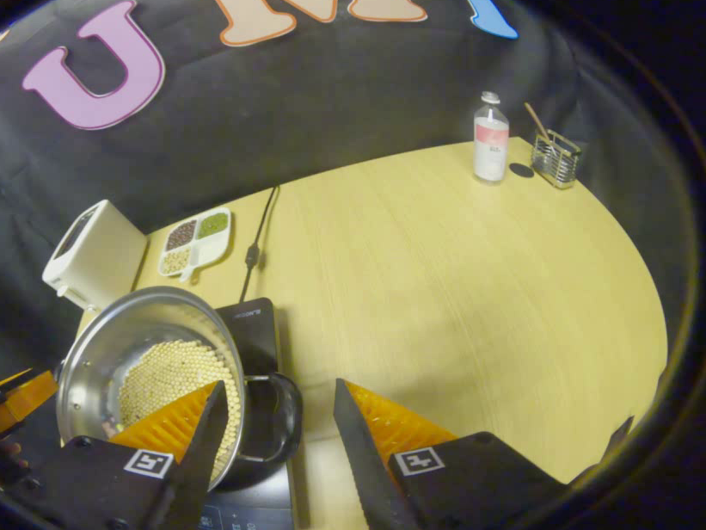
point (457,145) camera distance = 52 centimeters.
measured distance the bottle at (492,136) to the cooktop at (254,322) = 43 centimeters.
distance from point (253,224) to the pot at (113,350) = 31 centimeters.
farther one between the bottle at (492,136) and the cooktop at (254,322) = The bottle.
